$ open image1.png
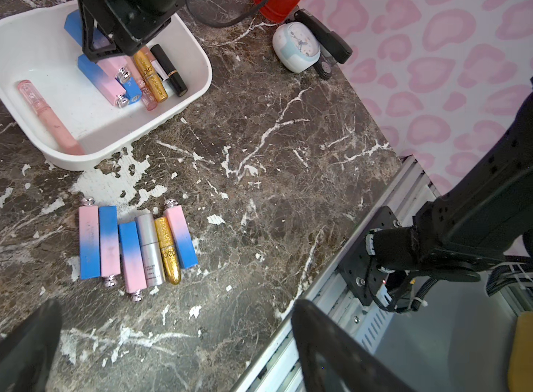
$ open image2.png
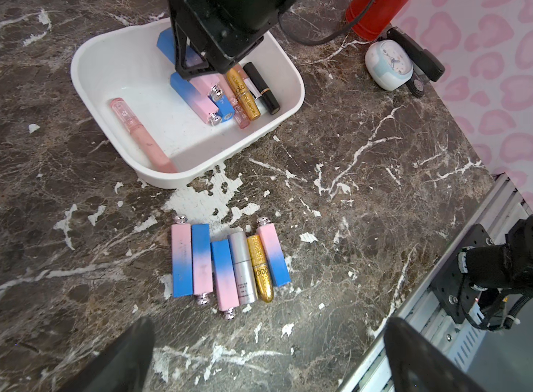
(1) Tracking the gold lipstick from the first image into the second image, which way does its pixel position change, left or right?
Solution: Right.
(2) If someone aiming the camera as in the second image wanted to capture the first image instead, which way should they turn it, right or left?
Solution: Right.
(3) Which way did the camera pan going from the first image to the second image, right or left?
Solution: Left.
